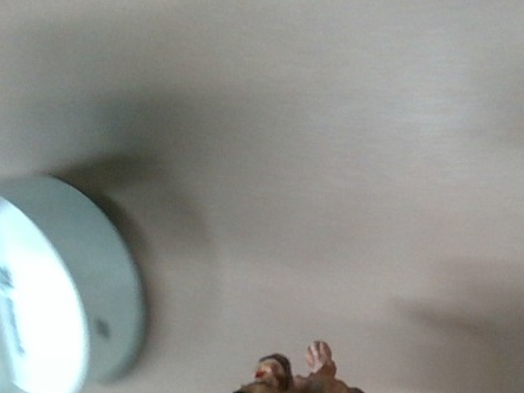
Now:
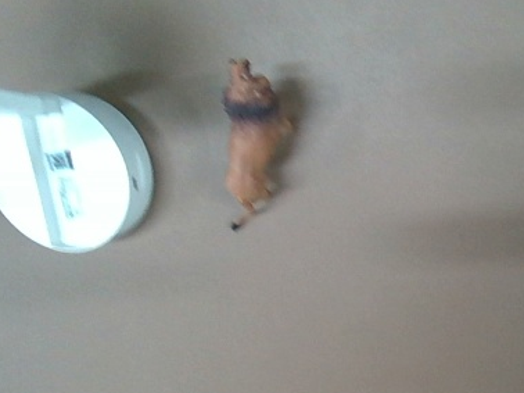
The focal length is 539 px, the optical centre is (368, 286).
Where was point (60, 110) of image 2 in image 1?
[4, 209]
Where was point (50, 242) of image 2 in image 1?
out of view
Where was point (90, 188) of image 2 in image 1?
[42, 325]
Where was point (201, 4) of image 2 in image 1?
[222, 58]
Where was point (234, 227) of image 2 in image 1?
out of view
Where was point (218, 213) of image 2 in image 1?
[228, 378]
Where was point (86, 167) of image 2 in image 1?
[37, 295]
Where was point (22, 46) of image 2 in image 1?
out of view
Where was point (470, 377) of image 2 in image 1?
out of view
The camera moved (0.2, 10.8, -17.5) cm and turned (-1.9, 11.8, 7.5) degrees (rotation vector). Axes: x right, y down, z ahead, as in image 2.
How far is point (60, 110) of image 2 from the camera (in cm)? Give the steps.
Same point in image 1: (4, 209)
Lens distortion: too large to triangulate
Depth ≈ 38.1 cm
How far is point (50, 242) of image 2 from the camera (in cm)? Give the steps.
Same point in image 1: out of view, so can't triangulate
Depth ≈ 41.7 cm
